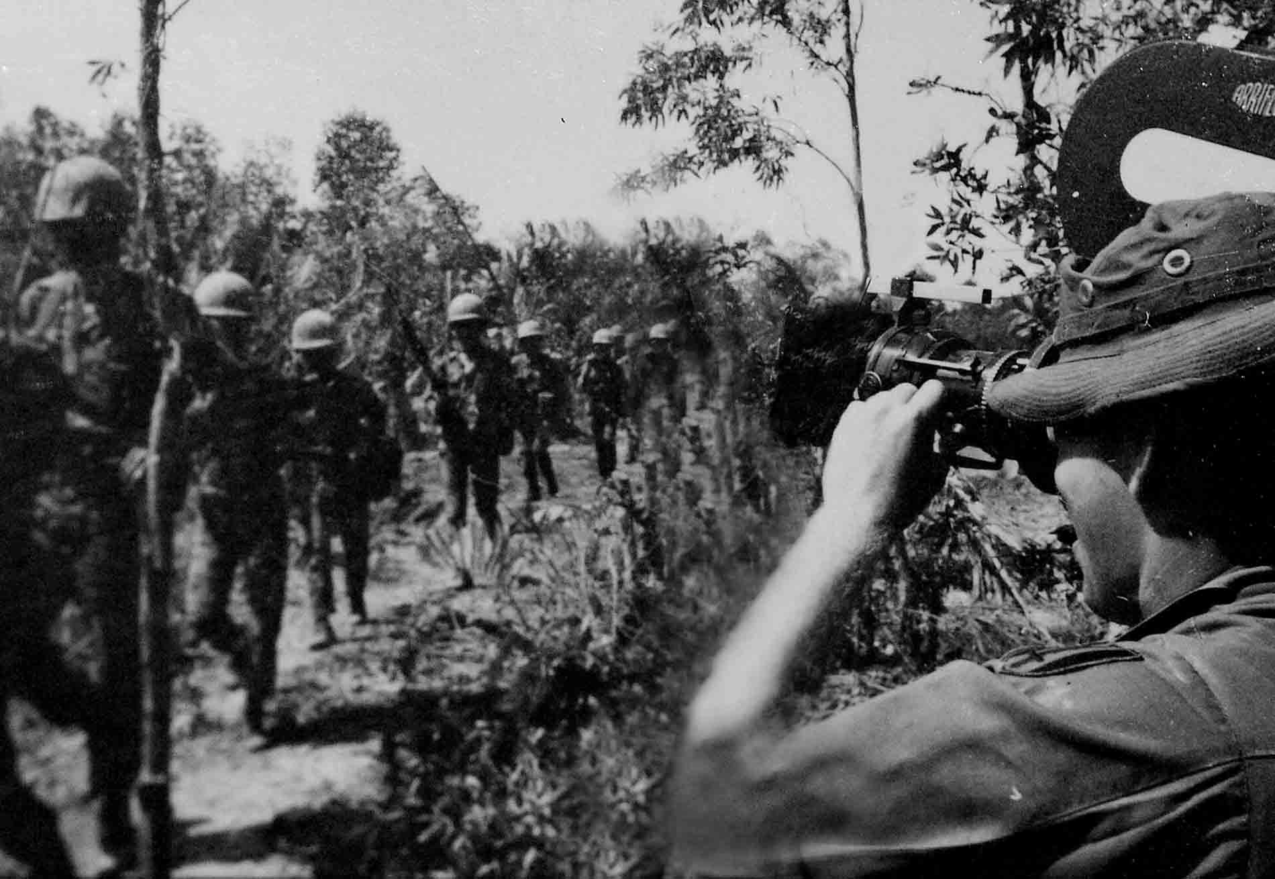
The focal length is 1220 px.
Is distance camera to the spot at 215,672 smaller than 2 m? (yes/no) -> No.
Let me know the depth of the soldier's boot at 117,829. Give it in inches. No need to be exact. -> 136 in.
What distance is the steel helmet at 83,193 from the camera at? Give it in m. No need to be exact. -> 3.74 m.
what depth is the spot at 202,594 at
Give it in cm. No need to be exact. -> 381 cm.
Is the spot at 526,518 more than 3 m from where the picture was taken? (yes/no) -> Yes.
